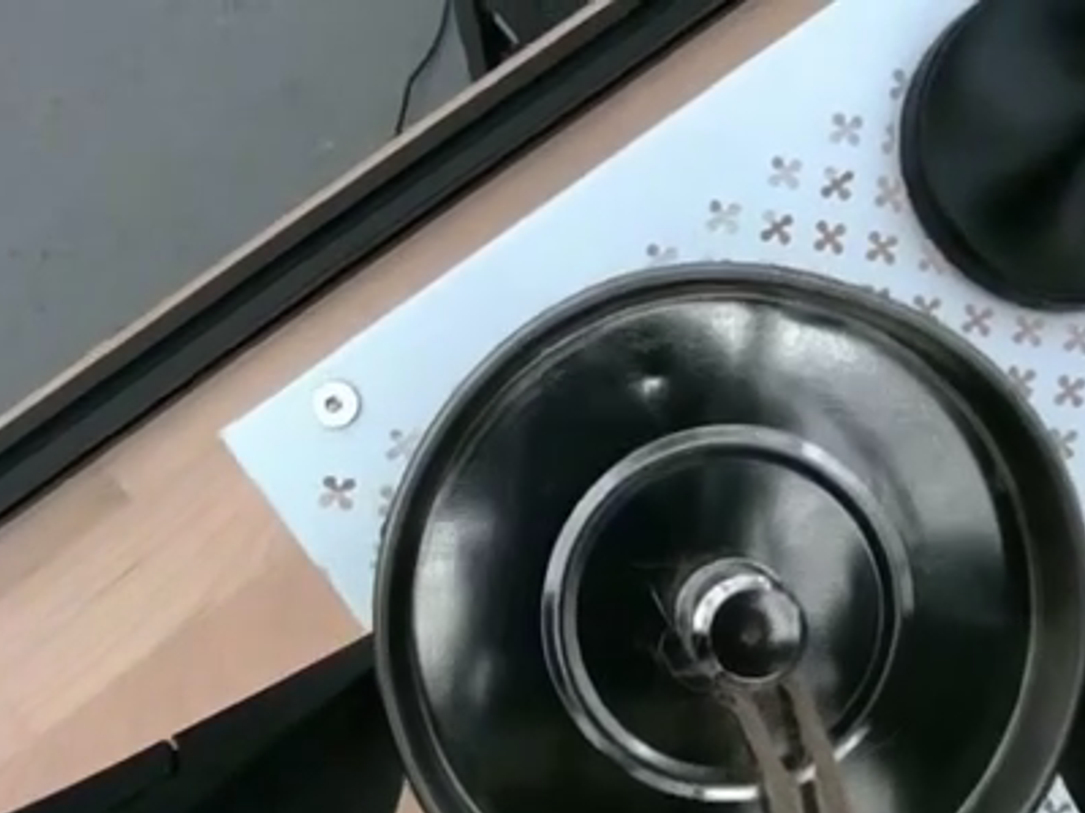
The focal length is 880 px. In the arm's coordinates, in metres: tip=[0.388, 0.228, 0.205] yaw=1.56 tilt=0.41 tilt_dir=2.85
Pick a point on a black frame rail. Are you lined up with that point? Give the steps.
Black frame rail: pixel (594, 55)
Where the gripper would land: (716, 651)
Offset right in the image ≈ -0.002 m
Offset up in the image ≈ 0.181 m
Image right, in the arm's axes = (cos(yaw), sin(yaw)) = (cos(1.56), sin(1.56)) = (0.011, 1.000)
Image up, in the arm's axes = (-sin(yaw), cos(yaw)) = (-1.000, 0.011)
Move = offset right × image right + offset up × image up = -0.002 × (0.011, 1.000) + 0.181 × (-1.000, 0.011) = (-0.181, 0.000) m
Target = tip + move = (0.388, 0.228) + (-0.181, 0.000) = (0.207, 0.228) m
Distance to move = √((-0.181)² + 0.000²) = 0.181 m
Lined up (within 0.02 m)? 0.181 ≥ 0.02, so no
